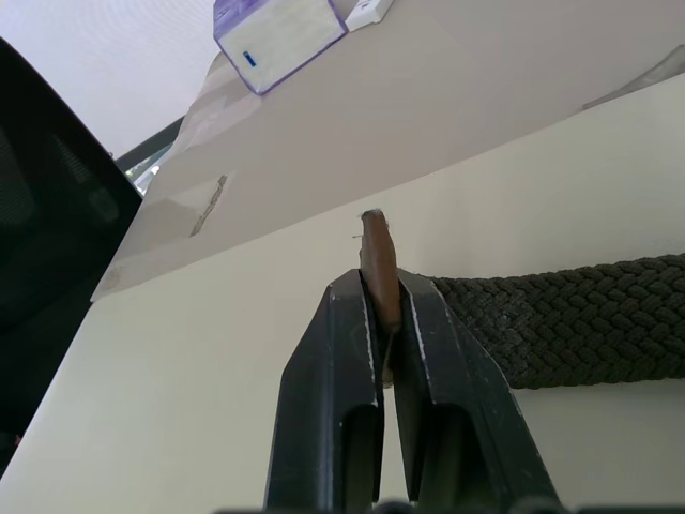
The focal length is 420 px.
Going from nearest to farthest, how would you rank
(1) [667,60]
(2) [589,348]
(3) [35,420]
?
(2) [589,348]
(1) [667,60]
(3) [35,420]

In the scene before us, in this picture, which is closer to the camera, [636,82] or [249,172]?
[636,82]

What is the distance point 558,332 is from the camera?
111 mm

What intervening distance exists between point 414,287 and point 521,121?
0.131 m

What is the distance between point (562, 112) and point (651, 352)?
0.350ft

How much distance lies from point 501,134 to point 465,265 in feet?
0.228

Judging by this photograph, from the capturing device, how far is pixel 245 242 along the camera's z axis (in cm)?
24.3

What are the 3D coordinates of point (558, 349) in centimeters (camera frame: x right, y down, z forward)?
(5.6, 2.5, 10.9)

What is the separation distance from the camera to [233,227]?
0.861ft

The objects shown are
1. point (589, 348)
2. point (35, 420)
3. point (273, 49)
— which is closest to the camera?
point (589, 348)

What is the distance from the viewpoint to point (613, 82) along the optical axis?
16.2cm

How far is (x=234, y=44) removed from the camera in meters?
0.333

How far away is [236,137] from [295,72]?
0.075 metres

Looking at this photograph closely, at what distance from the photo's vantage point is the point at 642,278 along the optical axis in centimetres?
10.7

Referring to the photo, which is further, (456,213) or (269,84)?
(269,84)

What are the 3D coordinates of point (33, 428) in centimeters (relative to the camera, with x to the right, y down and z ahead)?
(-18.3, 10.4, 24.7)

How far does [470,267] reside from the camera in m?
0.143

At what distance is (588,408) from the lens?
101 mm

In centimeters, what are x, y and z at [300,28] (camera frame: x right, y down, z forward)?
(-3.3, -17.9, 33.3)

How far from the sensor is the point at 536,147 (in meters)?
0.164

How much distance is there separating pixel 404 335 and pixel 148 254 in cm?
28.4

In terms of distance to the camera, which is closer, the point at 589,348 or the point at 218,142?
the point at 589,348

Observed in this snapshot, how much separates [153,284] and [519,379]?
238 millimetres
